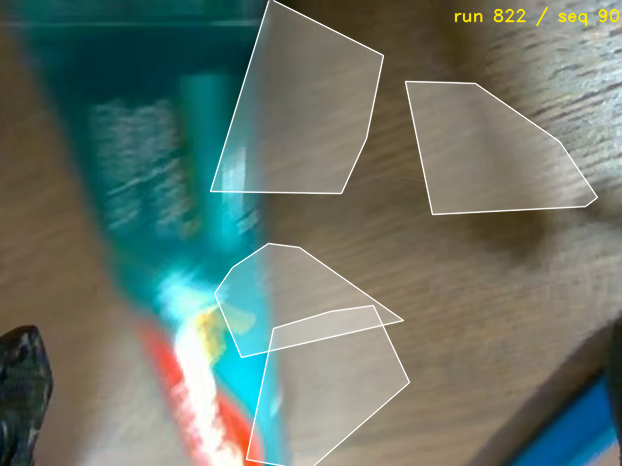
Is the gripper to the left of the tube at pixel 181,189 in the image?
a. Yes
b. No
b
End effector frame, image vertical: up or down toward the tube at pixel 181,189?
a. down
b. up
b
